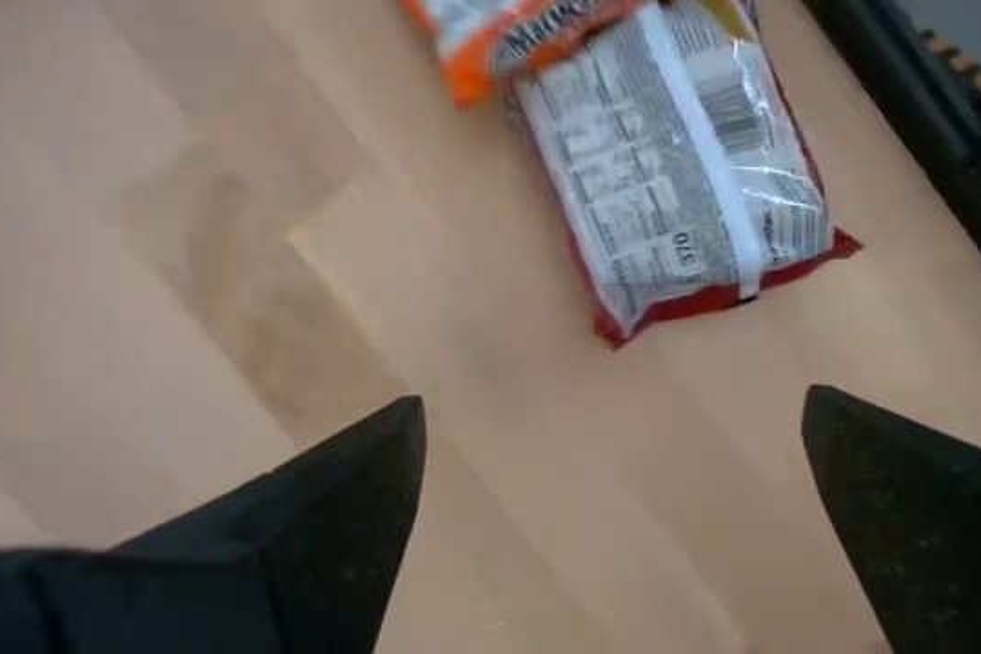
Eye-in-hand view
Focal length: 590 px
The gripper should point straight at the crinkly red-and-silver packet seen at (674,155). How far must it move in each in-plane direction? -> Right by 0.035 metres, then up by 0.039 metres.
How far past the fingertips, in the pointing direction, is the crinkly red-and-silver packet seen at (674,155)? -> 0.138 metres.
